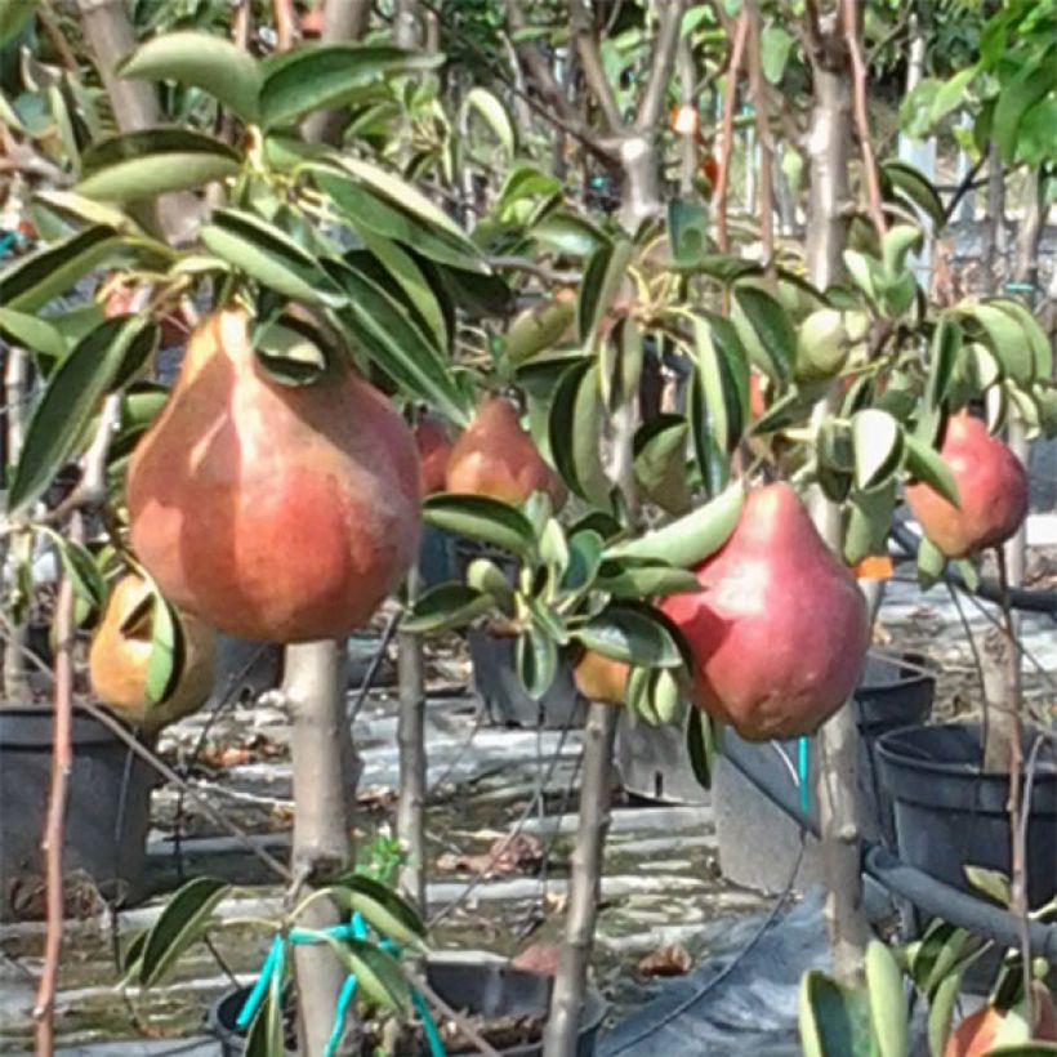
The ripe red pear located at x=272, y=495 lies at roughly 1.12 m from the camera.
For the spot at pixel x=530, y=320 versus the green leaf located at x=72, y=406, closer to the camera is the green leaf located at x=72, y=406.
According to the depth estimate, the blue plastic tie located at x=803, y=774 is 2.32 m from the camera.
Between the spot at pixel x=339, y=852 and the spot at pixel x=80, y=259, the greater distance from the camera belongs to the spot at pixel x=339, y=852.
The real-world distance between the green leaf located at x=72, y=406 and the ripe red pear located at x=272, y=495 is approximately 0.07 m.
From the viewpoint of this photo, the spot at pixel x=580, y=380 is 1.35 m away.
